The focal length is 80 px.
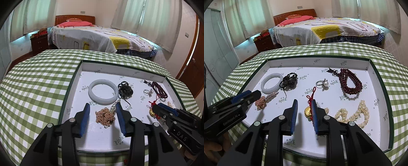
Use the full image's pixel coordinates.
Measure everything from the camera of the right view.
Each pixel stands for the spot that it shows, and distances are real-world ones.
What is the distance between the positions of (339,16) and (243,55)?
110.56 inches

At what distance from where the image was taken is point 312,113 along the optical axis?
0.317 feet

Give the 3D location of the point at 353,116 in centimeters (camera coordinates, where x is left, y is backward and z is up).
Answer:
(-8.1, -11.2, -5.6)

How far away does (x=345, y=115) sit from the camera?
0.373ft

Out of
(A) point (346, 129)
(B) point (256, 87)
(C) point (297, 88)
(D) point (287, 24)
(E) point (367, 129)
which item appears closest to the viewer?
(A) point (346, 129)

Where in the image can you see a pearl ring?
(324,84)

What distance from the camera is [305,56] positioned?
0.217 metres

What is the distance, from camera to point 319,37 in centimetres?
41.9

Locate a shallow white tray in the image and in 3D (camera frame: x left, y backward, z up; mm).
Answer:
(304,76), at (3, -207, 18)

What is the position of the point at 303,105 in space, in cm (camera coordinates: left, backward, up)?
(0.4, -15.1, -4.2)

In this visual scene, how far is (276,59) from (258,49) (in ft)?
6.517

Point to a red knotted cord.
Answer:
[308,111]

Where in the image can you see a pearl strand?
(353, 114)

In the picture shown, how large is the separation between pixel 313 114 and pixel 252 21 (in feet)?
8.253

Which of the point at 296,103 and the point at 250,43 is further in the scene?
the point at 250,43

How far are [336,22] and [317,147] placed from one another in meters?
0.928

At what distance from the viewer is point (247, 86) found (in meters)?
0.191

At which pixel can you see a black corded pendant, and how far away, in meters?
(290,80), 0.183 meters

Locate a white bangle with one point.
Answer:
(272, 82)

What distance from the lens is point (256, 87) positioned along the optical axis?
21.5cm

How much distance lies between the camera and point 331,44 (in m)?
0.366

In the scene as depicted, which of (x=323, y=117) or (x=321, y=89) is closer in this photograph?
(x=323, y=117)

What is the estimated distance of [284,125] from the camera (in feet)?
0.227
